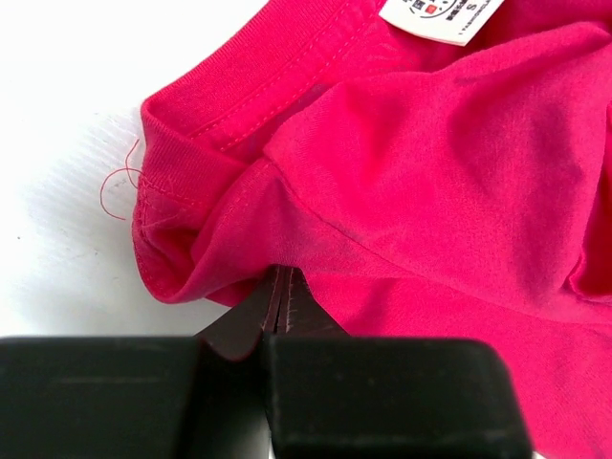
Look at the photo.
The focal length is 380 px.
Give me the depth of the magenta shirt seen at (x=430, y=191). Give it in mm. I'd estimate 134 mm.
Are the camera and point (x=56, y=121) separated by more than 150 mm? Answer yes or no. no
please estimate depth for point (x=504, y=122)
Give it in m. About 0.130 m from the camera.
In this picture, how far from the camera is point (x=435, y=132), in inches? Somewhere near 5.1 in.
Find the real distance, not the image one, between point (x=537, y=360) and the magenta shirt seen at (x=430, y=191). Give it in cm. Around 12.4 cm.
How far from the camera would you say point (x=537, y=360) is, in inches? Point (x=537, y=360) sits about 7.5 in away.
